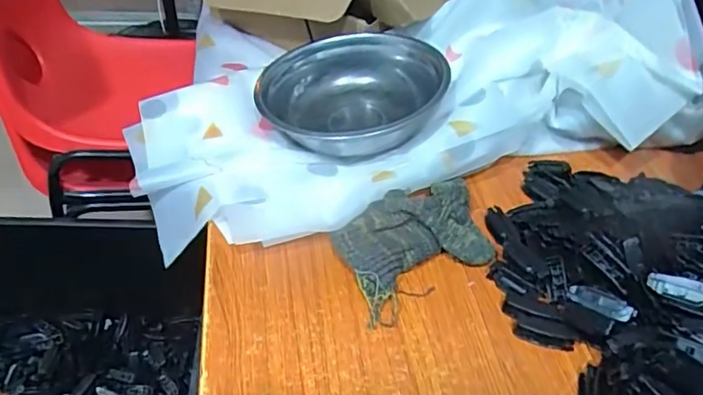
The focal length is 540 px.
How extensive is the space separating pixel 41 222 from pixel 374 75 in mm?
593

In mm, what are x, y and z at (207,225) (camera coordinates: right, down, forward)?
(-132, 26, 498)

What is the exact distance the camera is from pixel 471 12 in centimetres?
63.4

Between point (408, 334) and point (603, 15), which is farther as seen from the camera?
point (603, 15)

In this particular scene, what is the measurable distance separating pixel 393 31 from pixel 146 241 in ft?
1.690

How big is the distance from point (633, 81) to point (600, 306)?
0.279 metres

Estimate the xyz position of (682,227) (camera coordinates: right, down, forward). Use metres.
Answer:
(0.282, 0.026, 0.465)

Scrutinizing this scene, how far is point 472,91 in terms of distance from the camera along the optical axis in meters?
0.577

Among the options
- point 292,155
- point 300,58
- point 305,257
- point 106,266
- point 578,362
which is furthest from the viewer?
point 106,266

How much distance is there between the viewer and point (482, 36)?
0.635 m

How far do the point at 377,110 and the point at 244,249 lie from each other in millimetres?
254

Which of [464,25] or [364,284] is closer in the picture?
[364,284]

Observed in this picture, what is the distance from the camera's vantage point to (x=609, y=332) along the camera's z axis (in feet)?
1.344

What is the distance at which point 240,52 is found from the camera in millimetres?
720

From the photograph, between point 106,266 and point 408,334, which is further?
point 106,266

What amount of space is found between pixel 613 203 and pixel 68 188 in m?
0.821

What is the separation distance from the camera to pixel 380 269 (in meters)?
0.461

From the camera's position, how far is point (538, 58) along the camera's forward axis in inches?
24.32

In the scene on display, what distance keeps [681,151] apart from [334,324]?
1.566 ft

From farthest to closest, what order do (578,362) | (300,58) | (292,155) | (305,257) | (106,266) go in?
(106,266) → (300,58) → (292,155) → (305,257) → (578,362)

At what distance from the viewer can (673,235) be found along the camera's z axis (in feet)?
1.511

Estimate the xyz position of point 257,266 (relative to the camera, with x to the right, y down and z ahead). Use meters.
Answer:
(-0.082, 0.061, 0.475)

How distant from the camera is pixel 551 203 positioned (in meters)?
0.521
